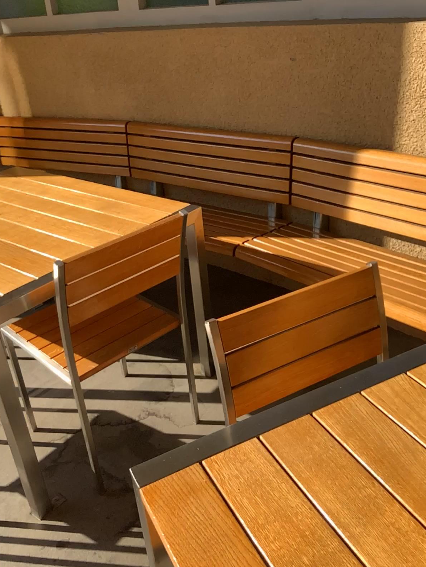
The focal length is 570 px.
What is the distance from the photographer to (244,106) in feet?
8.85

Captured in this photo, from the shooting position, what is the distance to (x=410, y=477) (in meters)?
0.90

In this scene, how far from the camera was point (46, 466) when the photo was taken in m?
2.00

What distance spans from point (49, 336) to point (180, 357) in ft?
2.47

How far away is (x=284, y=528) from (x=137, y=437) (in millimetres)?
1330

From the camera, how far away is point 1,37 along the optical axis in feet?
11.1

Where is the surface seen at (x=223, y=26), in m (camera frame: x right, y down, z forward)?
(0.05, -1.19, 2.62)

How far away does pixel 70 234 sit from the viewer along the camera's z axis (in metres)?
1.93

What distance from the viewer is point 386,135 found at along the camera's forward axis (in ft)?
7.39

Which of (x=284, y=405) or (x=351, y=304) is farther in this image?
(x=351, y=304)

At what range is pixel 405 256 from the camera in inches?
89.4

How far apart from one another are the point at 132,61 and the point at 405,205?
66.1 inches

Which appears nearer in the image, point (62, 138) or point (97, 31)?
point (97, 31)

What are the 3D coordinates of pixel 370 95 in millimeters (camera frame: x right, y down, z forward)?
(621, -742, 2236)

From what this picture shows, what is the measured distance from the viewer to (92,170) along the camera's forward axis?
3.36 metres

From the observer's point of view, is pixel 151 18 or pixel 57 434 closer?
pixel 57 434

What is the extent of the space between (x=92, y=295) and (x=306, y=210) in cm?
128

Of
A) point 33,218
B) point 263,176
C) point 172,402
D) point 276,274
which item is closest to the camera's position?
point 33,218

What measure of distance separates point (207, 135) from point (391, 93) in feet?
3.21

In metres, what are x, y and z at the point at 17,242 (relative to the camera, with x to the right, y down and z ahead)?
(-0.64, -0.13, 1.88)

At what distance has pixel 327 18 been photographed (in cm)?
229

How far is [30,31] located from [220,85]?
129 cm

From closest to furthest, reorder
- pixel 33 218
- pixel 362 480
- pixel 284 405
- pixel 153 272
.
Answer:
pixel 362 480 → pixel 284 405 → pixel 153 272 → pixel 33 218
